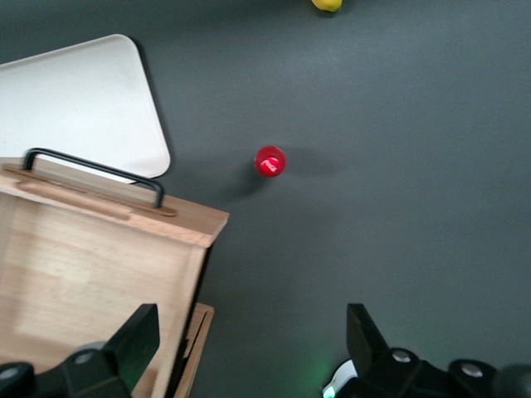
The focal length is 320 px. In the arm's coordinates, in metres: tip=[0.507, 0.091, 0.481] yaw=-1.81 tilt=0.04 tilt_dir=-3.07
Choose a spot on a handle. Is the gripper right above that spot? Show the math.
Handle: pixel (31, 153)
Spot straight below the gripper: (262, 183)
Offset right in the picture ~ -0.257 m
Offset up in the picture ~ 0.075 m
Picture right, in the arm's axes = (cos(yaw), sin(yaw)) = (cos(-1.81), sin(-1.81)) = (-0.237, -0.972)
Picture up, in the arm's axes = (-sin(yaw), cos(yaw)) = (0.972, -0.237)
Move = offset right * picture right + offset up * picture up = -0.257 * (-0.237, -0.972) + 0.075 * (0.972, -0.237) = (0.134, 0.232) m
Target = tip + move = (0.507, 0.091) + (0.134, 0.232) = (0.641, 0.323) m
Length of the move = sqrt(0.134**2 + 0.232**2) = 0.268 m
Lined up (within 0.02 m)? 0.268 >= 0.02, so no
